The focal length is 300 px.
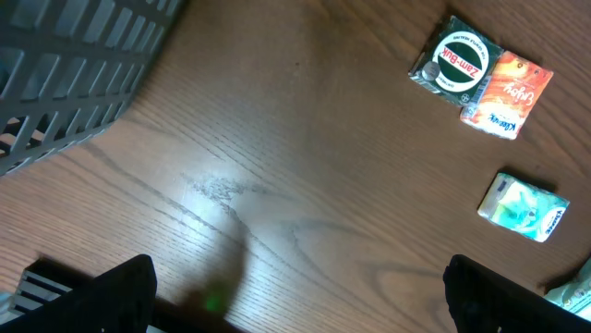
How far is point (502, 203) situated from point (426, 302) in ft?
0.506

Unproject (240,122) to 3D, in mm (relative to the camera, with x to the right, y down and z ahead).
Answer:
(-61, -47, 318)

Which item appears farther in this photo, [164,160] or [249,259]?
[249,259]

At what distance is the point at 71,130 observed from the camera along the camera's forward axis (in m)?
0.216

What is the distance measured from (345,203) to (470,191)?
14.5 cm

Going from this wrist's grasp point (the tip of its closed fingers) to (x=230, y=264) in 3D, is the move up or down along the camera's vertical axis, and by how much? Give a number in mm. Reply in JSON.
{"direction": "down", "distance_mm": 81}

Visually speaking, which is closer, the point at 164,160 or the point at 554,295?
the point at 164,160

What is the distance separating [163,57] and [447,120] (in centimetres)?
30.5

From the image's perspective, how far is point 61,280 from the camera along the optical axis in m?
0.340

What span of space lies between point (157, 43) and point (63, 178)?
18.5 centimetres

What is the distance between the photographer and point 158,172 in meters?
0.326

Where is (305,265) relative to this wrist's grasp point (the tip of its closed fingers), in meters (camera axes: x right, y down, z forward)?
(0.010, 0.083, 0.262)

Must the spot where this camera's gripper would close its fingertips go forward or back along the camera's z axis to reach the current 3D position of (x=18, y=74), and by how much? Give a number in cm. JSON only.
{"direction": "forward", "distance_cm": 4.1}

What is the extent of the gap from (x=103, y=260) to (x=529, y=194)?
0.482 metres

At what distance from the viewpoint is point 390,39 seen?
0.304 meters

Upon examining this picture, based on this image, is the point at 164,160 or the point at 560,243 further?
the point at 560,243

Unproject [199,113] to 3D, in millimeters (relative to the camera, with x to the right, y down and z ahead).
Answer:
(-104, -56, 314)

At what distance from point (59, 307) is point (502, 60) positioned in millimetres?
361

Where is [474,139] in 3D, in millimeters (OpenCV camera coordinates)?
(195, -31, 330)

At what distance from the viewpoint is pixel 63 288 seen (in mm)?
337

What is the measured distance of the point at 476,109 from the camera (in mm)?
300

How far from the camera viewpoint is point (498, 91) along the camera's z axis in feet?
0.956

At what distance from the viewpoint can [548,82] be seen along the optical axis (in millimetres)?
319

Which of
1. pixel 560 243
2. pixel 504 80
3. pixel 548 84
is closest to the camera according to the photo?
pixel 504 80

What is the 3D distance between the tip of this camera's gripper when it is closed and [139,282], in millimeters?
47

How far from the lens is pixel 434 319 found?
0.381 m

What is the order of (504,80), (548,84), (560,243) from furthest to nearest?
(560,243), (548,84), (504,80)
